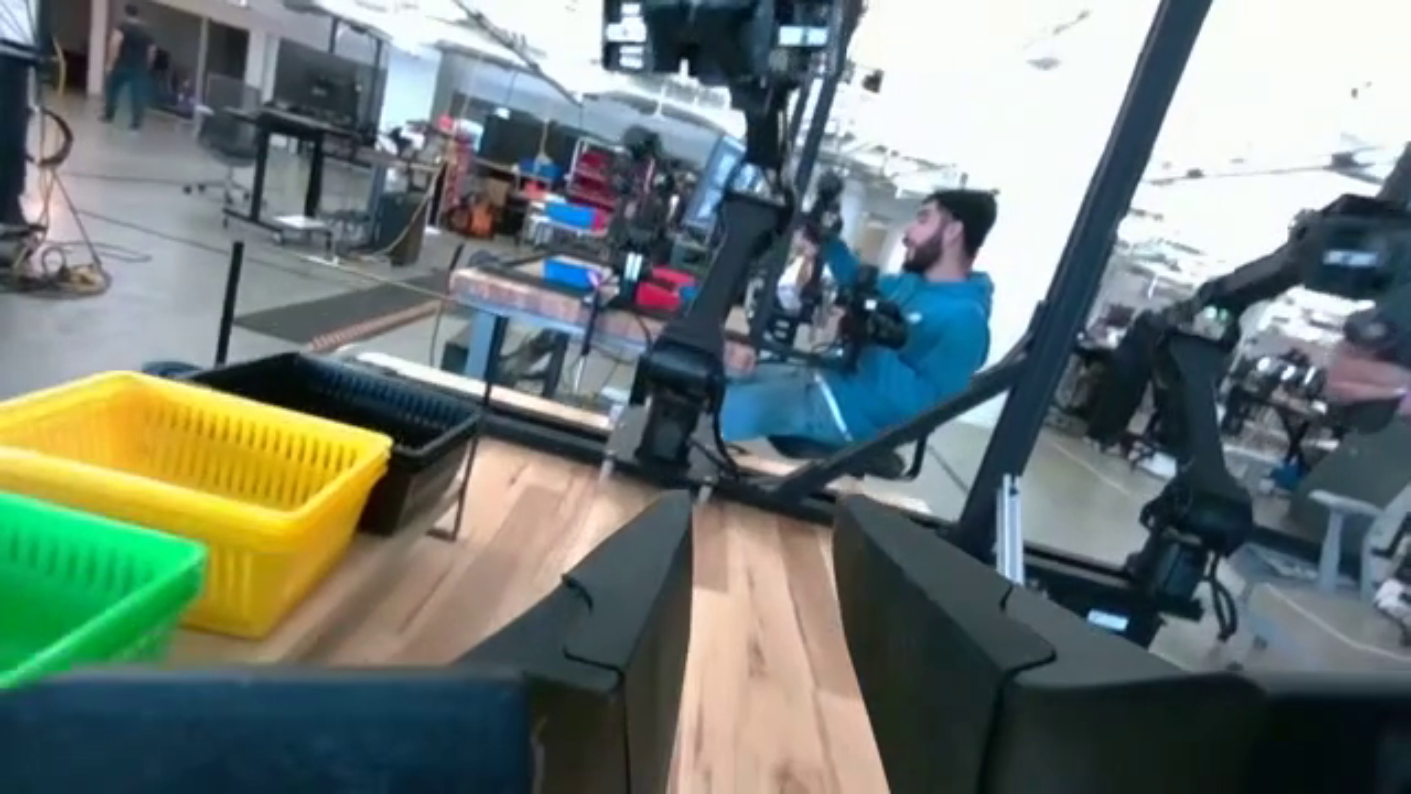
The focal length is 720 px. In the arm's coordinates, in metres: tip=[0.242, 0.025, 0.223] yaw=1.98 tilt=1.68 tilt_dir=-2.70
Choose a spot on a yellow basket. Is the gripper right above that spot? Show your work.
Yellow basket: at (232, 473)
Where the gripper would land: below the image
Offset right in the image ≈ -0.249 m
Offset up in the image ≈ 0.272 m
Image right, in the arm's axes = (cos(yaw), sin(yaw)) = (cos(1.98), sin(1.98)) = (-0.398, 0.917)
Image up, in the arm's axes = (-sin(yaw), cos(yaw)) = (-0.917, -0.398)
Move = offset right × image right + offset up × image up = -0.249 × (-0.398, 0.917) + 0.272 × (-0.917, -0.398) = (-0.150, -0.337) m
Target = tip + move = (0.242, 0.025) + (-0.150, -0.337) = (0.092, -0.312) m
Length of the move = √((-0.150)² + (-0.337)²) = 0.369 m
Lined up (within 0.02 m)? 0.369 ≥ 0.02, so no
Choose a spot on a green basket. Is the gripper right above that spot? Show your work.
Green basket: at (100, 576)
Where the gripper would land: below the image
Offset right in the image ≈ -0.210 m
Offset up in the image ≈ 0.135 m
Image right, in the arm's axes = (cos(yaw), sin(yaw)) = (cos(1.98), sin(1.98)) = (-0.398, 0.917)
Image up, in the arm's axes = (-sin(yaw), cos(yaw)) = (-0.917, -0.398)
Move = offset right × image right + offset up × image up = -0.210 × (-0.398, 0.917) + 0.135 × (-0.917, -0.398) = (-0.040, -0.246) m
Target = tip + move = (0.242, 0.025) + (-0.040, -0.246) = (0.202, -0.221) m
Length of the move = √((-0.040)² + (-0.246)²) = 0.249 m
Lined up (within 0.02 m)? 0.249 ≥ 0.02, so no
